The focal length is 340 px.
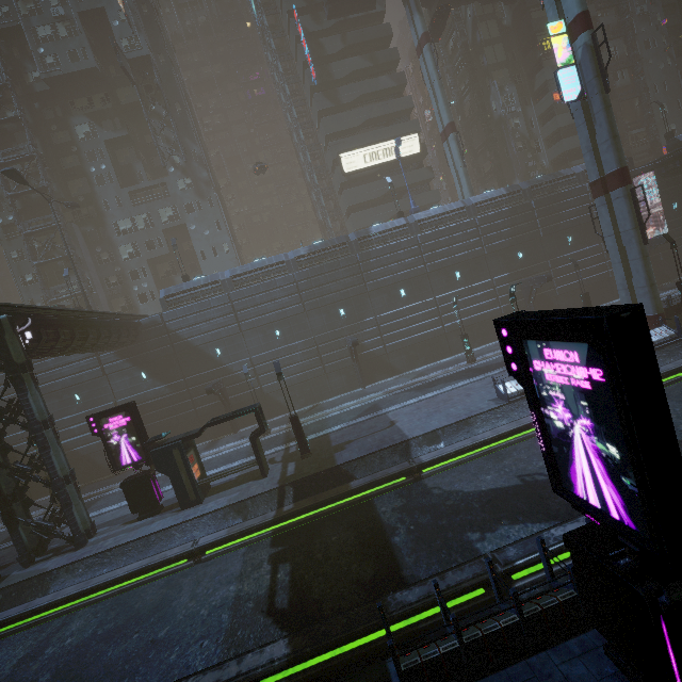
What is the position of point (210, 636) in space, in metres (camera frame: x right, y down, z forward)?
(-3.98, 9.02, 10.40)

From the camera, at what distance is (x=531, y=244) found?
3338 centimetres

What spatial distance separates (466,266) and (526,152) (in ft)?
79.7

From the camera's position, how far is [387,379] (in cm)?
3167

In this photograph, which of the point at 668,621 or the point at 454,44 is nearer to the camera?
the point at 668,621

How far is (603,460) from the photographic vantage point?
4.75m

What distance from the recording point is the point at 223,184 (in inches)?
2640

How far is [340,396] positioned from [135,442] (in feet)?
55.4

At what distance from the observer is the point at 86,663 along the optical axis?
1091cm

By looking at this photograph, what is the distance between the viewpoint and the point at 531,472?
1330 centimetres

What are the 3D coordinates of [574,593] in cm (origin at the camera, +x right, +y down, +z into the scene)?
(437, 471, 637)

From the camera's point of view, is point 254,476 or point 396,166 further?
point 396,166

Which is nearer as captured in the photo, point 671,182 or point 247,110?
point 671,182

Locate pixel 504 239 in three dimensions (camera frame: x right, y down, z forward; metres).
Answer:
(15.84, -9.86, 33.03)

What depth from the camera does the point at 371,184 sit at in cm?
4278

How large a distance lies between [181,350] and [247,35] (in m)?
69.0

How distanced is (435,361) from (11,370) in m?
29.8

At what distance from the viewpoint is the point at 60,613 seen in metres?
13.7

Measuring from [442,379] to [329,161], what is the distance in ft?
109

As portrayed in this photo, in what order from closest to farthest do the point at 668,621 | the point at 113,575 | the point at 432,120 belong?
the point at 668,621 < the point at 113,575 < the point at 432,120

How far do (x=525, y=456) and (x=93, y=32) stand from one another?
6186cm

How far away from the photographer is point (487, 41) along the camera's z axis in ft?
142

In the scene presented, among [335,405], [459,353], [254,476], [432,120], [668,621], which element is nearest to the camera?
[668,621]
